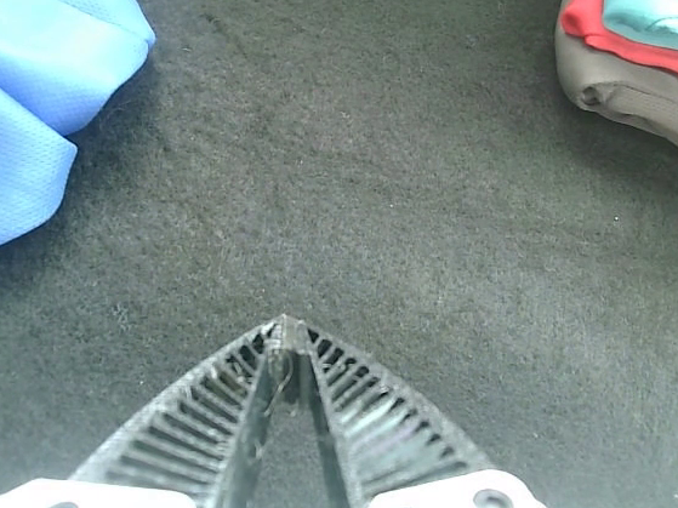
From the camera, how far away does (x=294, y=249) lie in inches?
7.48

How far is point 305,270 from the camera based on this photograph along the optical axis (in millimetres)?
187

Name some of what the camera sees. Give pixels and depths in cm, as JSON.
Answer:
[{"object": "grey shirt", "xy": [644, 107], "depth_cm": 20.8}, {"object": "red shirt", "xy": [613, 39], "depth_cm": 20.9}, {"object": "teal shirt", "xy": [662, 6], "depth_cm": 18.5}]

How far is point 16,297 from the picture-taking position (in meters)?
0.17

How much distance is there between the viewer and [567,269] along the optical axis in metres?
0.20

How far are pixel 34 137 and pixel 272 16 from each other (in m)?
0.11

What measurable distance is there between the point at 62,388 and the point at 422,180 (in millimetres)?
140

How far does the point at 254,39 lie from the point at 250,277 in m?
0.11

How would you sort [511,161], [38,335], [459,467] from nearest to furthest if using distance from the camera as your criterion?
1. [459,467]
2. [38,335]
3. [511,161]

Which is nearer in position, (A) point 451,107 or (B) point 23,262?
(B) point 23,262

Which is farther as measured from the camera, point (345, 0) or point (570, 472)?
point (345, 0)

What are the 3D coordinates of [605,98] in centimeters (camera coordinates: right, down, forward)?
(10.0, -5.8, 21.0)

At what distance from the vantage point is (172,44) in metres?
0.22

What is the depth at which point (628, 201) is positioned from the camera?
21.7 cm

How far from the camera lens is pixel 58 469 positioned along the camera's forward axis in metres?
0.15

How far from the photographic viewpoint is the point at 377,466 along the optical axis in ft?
0.28

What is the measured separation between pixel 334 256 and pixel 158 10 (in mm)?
131

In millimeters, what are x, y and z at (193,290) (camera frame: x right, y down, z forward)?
(-48, 12, 179)
